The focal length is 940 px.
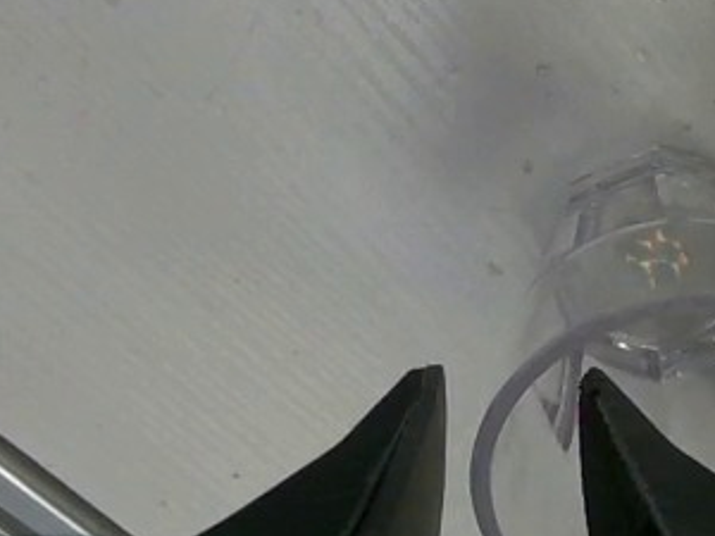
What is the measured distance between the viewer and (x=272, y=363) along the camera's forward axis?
217 millimetres

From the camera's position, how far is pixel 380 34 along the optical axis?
0.173 m

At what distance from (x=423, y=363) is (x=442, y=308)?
0.015 meters

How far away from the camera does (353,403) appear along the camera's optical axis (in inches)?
8.60

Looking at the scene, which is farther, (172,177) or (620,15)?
(172,177)

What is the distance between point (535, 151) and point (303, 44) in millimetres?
48

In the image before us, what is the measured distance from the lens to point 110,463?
0.241 m

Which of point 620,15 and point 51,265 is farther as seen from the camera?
point 51,265

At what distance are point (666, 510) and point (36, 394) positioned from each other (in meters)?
0.182

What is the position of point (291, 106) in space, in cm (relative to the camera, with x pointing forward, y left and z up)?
(18.4, 1.2, 3.1)

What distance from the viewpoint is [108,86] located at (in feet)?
0.622

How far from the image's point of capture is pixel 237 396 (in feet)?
0.734

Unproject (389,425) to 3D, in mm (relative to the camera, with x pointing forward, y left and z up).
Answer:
(115, -4, -19)

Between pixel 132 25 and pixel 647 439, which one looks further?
pixel 132 25

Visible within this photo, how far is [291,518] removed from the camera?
0.292ft

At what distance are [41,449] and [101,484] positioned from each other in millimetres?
17

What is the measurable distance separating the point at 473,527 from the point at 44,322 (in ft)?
0.363

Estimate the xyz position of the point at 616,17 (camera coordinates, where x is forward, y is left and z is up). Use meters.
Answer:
(0.163, -0.046, 0.045)

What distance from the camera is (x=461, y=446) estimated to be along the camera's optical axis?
21.9 cm

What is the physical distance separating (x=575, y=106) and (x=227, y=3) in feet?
0.220

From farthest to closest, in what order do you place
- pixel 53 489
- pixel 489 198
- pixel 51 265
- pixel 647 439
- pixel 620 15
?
pixel 53 489 > pixel 51 265 > pixel 489 198 > pixel 620 15 > pixel 647 439

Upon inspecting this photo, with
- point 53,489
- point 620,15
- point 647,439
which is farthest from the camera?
point 53,489

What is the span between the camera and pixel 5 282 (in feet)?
0.717
